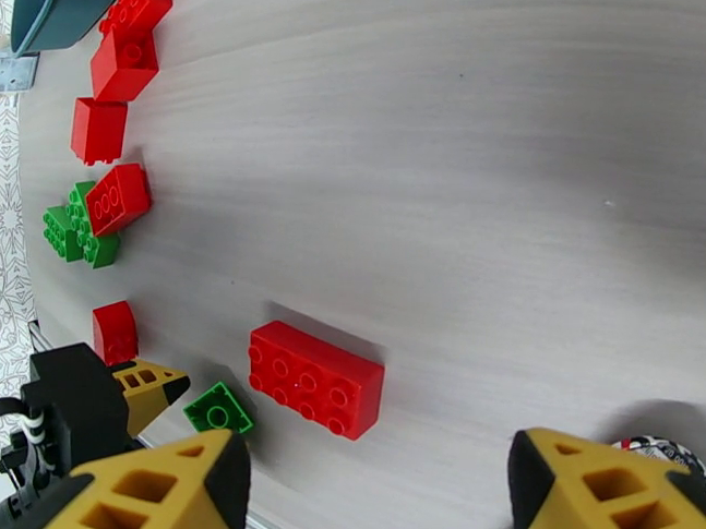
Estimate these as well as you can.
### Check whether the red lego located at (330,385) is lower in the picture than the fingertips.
No.

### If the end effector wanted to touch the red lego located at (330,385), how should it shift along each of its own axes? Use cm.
Using the gripper's own axes, the move from the fingertips to the red lego located at (330,385) is 2.6 centimeters to the left, 5.8 centimeters down and 7.6 centimeters forward.

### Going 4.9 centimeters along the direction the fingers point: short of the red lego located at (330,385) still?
Yes.

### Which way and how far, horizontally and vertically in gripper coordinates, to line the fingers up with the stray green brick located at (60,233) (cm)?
Move 28.7 centimeters to the left and 6.8 centimeters down.

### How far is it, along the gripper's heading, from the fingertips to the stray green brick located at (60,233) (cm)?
22.8 centimeters ahead.

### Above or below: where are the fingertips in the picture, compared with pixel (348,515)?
In the picture, the fingertips are above pixel (348,515).

